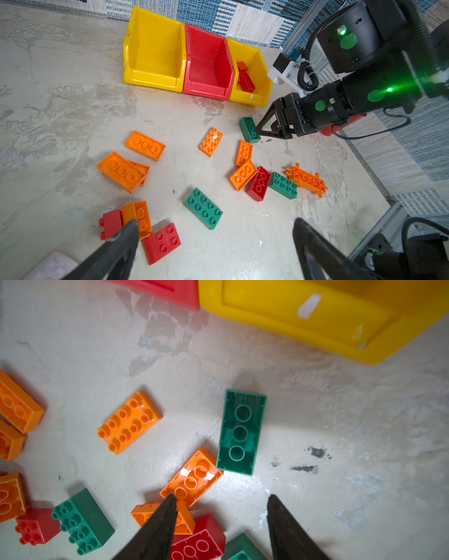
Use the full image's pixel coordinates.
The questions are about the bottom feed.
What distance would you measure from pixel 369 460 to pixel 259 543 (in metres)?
0.13

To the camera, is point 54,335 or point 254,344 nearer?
point 254,344

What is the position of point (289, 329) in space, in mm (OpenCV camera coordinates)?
(43, -52, 99)

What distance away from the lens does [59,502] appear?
0.667ft

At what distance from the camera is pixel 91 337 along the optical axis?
15.4 centimetres

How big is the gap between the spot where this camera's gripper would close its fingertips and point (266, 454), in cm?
7.4

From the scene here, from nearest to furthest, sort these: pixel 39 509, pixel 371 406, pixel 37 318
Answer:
pixel 371 406, pixel 37 318, pixel 39 509

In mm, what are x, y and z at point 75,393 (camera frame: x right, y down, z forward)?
(-156, -25, 168)

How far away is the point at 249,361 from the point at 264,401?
38 mm

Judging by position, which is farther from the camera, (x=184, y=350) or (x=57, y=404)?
(x=57, y=404)

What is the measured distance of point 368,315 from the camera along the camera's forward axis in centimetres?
8.3

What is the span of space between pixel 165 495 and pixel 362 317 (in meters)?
0.20

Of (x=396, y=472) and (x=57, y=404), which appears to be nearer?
(x=396, y=472)

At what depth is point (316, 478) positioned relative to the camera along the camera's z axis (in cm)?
14.9

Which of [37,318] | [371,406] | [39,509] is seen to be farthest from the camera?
[39,509]

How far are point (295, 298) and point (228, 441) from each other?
10.0 centimetres

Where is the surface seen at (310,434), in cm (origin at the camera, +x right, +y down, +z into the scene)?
(7.9, 1.3, 14.2)

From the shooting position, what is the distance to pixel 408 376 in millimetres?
123

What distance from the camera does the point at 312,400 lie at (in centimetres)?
13.6

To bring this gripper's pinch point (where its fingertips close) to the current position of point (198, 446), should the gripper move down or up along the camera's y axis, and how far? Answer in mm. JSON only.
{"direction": "up", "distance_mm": 24}

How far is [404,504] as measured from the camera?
0.464 ft

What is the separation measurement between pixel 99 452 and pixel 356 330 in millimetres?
246

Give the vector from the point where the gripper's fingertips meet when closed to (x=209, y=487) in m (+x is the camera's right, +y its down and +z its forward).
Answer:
(-0.011, 0.012, 0.057)

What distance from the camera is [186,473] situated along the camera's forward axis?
158mm

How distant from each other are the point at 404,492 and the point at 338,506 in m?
0.06

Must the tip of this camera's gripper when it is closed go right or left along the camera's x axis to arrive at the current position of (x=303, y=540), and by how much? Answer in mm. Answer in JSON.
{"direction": "right", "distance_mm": 34}

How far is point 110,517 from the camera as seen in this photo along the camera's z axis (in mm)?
196
